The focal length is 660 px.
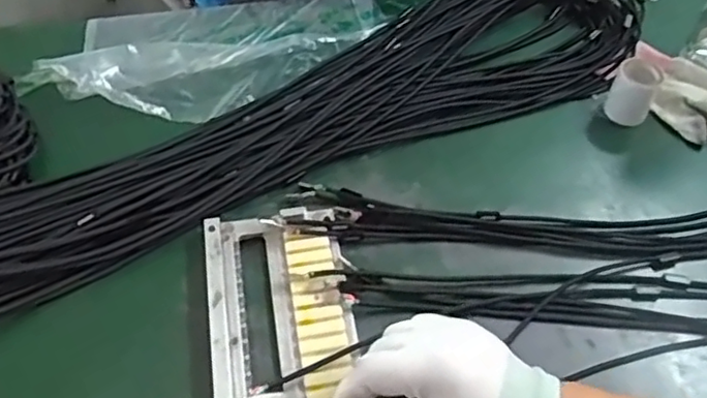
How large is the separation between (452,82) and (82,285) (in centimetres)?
35.8

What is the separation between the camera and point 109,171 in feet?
1.77

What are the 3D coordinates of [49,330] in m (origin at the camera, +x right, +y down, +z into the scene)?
(-0.207, 0.089, 0.472)

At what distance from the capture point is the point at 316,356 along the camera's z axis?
463mm

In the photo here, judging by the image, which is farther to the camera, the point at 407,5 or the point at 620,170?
the point at 407,5

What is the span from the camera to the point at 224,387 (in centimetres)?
44.2

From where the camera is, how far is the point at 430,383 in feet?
1.19

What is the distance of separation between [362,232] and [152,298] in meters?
0.16

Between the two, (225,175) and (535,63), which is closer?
(225,175)

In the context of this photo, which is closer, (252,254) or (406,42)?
(252,254)

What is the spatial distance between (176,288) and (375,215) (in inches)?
6.30

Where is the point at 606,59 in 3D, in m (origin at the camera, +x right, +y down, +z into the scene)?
(0.250, -0.138, 0.630)

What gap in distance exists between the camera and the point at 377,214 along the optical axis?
53.4 centimetres

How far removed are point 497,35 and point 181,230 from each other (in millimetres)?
360

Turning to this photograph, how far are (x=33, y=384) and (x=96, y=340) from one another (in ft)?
0.15

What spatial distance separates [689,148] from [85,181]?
1.706 feet

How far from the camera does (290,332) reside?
474mm

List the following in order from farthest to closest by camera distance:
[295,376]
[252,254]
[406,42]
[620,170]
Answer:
[406,42] > [620,170] > [252,254] > [295,376]

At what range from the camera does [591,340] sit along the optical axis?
1.577ft

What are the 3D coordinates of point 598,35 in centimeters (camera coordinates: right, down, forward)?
(25.0, -16.6, 65.0)

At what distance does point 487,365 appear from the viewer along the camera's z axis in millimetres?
373

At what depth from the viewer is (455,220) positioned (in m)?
0.53

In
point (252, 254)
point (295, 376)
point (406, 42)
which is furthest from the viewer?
point (406, 42)
